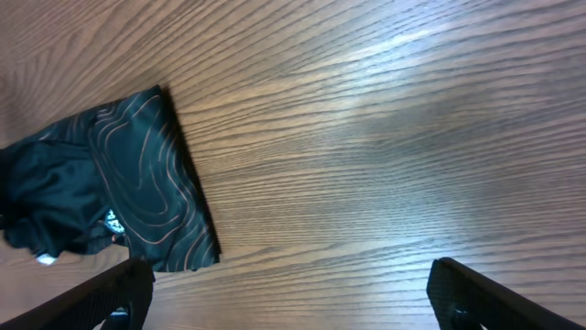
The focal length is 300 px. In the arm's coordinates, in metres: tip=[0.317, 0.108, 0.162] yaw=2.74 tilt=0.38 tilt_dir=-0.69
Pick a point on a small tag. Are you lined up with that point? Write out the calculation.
Small tag: pixel (113, 224)
Going straight down, the gripper lands at: (366, 145)
Offset right in the image ≈ -0.306 m
Offset up in the image ≈ -0.131 m
Image right, in the arm's axes = (cos(yaw), sin(yaw)) = (cos(2.74), sin(2.74)) = (-0.920, 0.391)
Image up, in the arm's axes = (-sin(yaw), cos(yaw)) = (-0.391, -0.920)
Move = offset right × image right + offset up × image up = -0.306 × (-0.920, 0.391) + (-0.131) × (-0.391, -0.920) = (0.333, 0.001) m
Target = tip + move = (0.317, 0.108) + (0.333, 0.001) = (0.650, 0.109) m
Length of the move = √(0.333² + 0.001²) = 0.333 m
Lined up (within 0.02 m)? 0.333 ≥ 0.02, so no
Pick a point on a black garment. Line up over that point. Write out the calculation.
Black garment: pixel (104, 161)
Going straight down, the gripper lands at: (366, 145)
Offset right in the image ≈ -0.280 m
Offset up in the image ≈ -0.040 m
Image right, in the arm's axes = (cos(yaw), sin(yaw)) = (cos(2.74), sin(2.74)) = (-0.920, 0.391)
Image up, in the arm's axes = (-sin(yaw), cos(yaw)) = (-0.391, -0.920)
Move = offset right × image right + offset up × image up = -0.280 × (-0.920, 0.391) + (-0.040) × (-0.391, -0.920) = (0.273, -0.073) m
Target = tip + move = (0.317, 0.108) + (0.273, -0.073) = (0.590, 0.035) m
Length of the move = √(0.273² + (-0.073)²) = 0.283 m
Lined up to begin with (within 0.02 m)? 0.283 ≥ 0.02, so no
